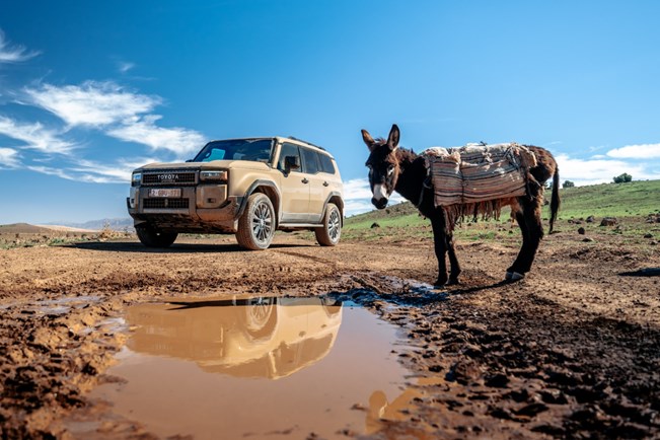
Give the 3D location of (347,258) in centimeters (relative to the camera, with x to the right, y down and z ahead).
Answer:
(32, 70, 848)

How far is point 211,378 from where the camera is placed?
2361mm

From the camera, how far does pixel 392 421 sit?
6.17 feet

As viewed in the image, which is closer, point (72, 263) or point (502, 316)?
point (502, 316)

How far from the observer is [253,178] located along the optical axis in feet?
27.6

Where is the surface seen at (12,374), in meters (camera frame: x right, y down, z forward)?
(-1.58, 0.77, 2.30)

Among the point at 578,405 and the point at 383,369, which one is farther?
the point at 383,369

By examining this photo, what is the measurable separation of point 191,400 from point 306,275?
413 cm

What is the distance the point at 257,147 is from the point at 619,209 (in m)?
20.5

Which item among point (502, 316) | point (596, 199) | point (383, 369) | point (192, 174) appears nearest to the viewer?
point (383, 369)

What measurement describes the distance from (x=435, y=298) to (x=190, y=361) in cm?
267

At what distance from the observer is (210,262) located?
6.94m

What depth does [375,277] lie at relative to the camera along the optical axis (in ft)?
20.2

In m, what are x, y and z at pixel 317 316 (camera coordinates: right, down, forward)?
(-0.10, 0.81, 3.87)

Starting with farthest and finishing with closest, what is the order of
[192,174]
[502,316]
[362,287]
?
[192,174] → [362,287] → [502,316]

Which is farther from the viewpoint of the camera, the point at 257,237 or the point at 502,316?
the point at 257,237

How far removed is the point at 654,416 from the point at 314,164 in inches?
370

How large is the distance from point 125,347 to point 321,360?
4.07ft

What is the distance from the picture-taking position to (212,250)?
28.7 ft

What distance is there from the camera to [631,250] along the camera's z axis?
814cm

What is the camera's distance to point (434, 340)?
10.1 feet

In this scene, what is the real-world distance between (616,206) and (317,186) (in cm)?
2021

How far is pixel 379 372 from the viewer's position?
8.21ft
